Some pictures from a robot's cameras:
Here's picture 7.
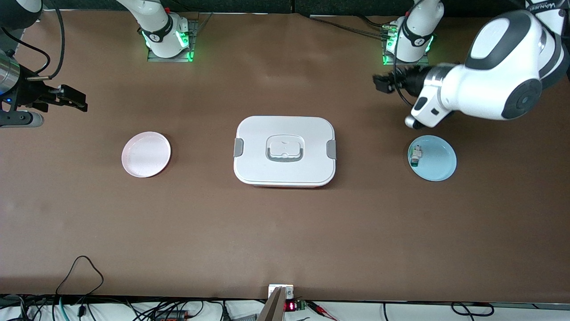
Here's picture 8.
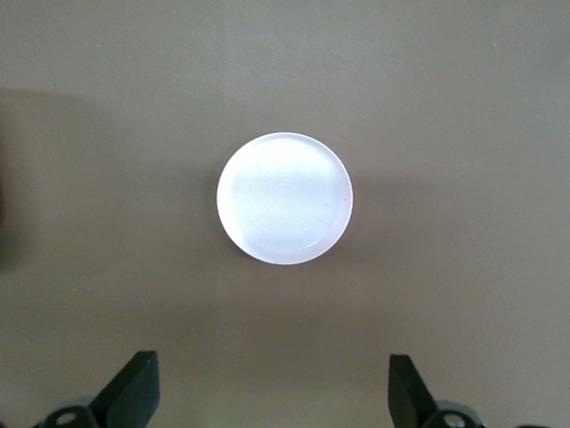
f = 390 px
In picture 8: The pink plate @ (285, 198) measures 18.6 cm across.
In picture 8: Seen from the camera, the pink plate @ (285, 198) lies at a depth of 55.2 cm.
